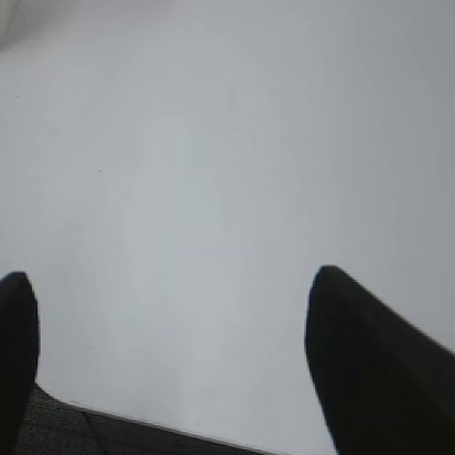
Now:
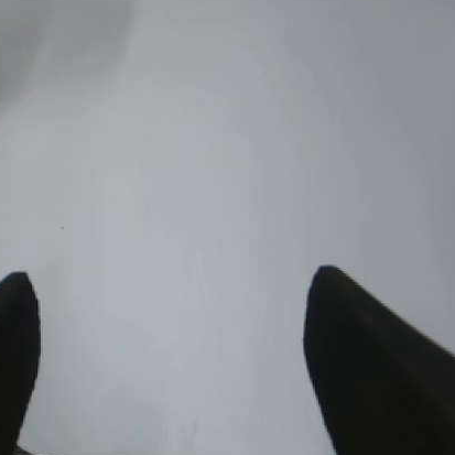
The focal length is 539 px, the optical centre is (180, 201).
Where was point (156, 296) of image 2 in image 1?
[189, 254]
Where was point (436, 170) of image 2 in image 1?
out of view
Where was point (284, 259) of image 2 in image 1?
[328, 230]
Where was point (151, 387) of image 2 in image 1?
[175, 346]
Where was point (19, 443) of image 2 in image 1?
[39, 385]
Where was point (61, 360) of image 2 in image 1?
[87, 308]
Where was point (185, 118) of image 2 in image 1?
[239, 64]
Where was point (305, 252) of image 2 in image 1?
[352, 225]
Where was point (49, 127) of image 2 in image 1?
[94, 60]
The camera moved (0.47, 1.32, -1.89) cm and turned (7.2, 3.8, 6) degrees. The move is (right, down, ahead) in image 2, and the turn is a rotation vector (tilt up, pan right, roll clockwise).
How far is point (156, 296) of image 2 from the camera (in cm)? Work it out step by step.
In image 1: (189, 254)
Lens distortion: small
With the camera's turn undone = (189, 254) rotated by (-7.2, -3.8, -6) degrees = (162, 324)
Shift in y = 324 − 296 = 28 px
Pixels from centre = 324 − 201 = 123 px
Depth = (focal length × move down − pixels from centre × move ahead) ÷ shift = (539 × 1.32 − 123 × (-1.89)) ÷ 28 = (711.48 − (-232.47)) ÷ 28 = 943.95 ÷ 28 = 33.7 cm
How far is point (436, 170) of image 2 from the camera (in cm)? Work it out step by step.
In image 1: out of view, so can't triangulate
Estimated depth ≈ 39.4 cm
